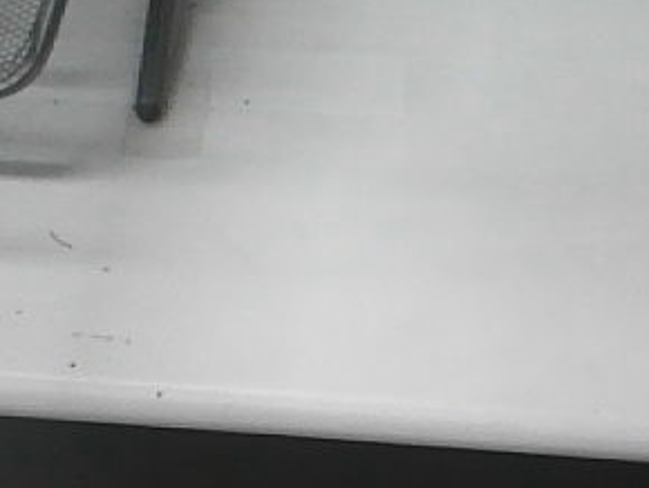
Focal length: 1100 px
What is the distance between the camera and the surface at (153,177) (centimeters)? 41.6
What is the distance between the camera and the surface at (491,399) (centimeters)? 36.6
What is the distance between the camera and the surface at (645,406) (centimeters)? 36.1
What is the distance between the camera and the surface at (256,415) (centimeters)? 37.1
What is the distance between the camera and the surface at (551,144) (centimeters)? 41.4
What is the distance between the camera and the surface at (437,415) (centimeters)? 36.5
